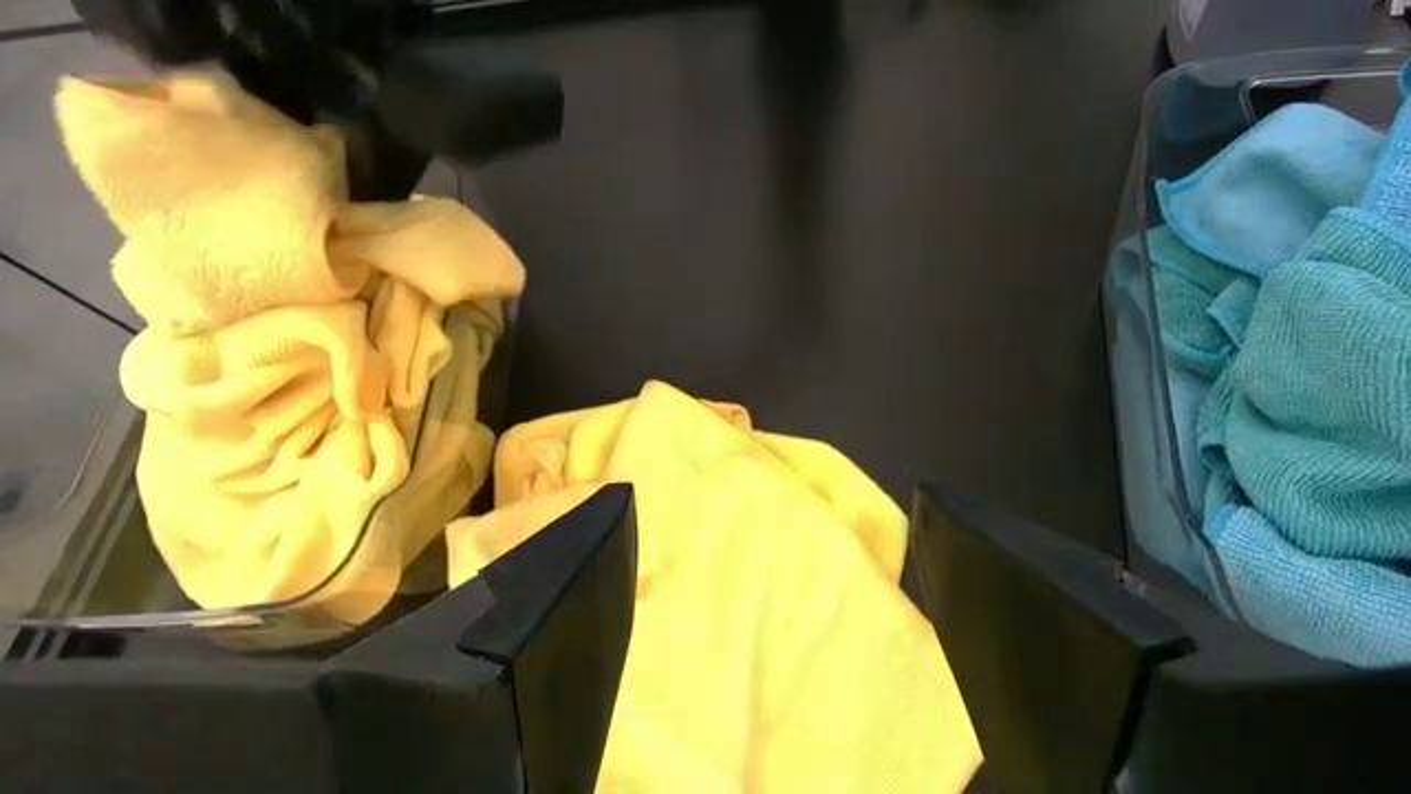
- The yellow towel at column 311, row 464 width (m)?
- 0.171 m
